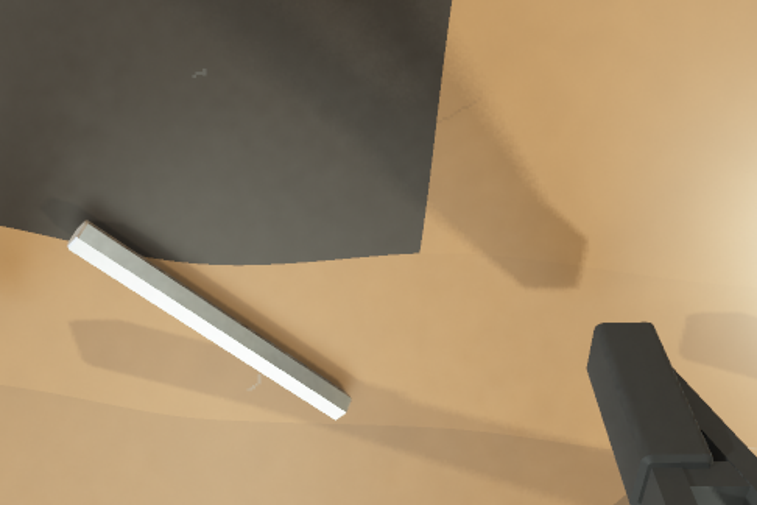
Input: teleop check: sideways distance from claw to the driver bit?
Output: 0.009 m left
Input: how much further does the gripper need to advance to be level with the spot at pixel (444, 437)
Output: ~0.007 m
Input: how far away is the driver bit from the camera in this shot
Output: ~0.089 m
